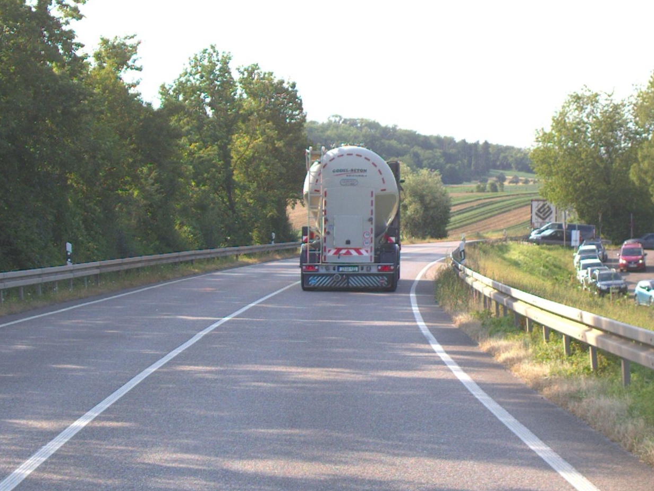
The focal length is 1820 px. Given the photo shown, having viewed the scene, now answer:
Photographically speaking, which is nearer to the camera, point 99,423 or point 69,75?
point 99,423

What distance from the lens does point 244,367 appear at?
2135 cm

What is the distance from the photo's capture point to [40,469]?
1196 cm

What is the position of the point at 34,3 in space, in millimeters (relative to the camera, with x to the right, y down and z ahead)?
(-7467, -6114, 46336)

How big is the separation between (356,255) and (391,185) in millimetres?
2032

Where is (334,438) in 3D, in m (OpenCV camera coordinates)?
(0.06, 1.49, 14.18)

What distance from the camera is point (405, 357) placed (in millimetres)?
23477

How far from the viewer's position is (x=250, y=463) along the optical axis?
495 inches

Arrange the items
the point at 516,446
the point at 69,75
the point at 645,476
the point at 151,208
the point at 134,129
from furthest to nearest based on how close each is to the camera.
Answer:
the point at 151,208 → the point at 134,129 → the point at 69,75 → the point at 516,446 → the point at 645,476

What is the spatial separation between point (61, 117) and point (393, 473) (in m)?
37.7

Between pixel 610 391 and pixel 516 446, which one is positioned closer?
pixel 516 446

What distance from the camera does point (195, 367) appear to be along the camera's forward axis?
70.2 feet

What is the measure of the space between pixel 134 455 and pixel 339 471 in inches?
63.7

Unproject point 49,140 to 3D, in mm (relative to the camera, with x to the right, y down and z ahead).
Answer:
(-7438, -2794, 48608)

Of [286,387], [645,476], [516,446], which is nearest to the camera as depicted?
[645,476]

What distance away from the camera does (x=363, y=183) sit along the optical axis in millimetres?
46937

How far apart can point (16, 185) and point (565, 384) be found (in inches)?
1253

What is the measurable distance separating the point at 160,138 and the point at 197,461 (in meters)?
52.0

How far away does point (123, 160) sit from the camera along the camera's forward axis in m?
58.8

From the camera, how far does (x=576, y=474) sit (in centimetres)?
1215

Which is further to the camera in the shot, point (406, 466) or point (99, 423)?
point (99, 423)

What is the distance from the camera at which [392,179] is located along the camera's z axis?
154ft

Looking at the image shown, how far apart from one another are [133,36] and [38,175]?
47.6ft
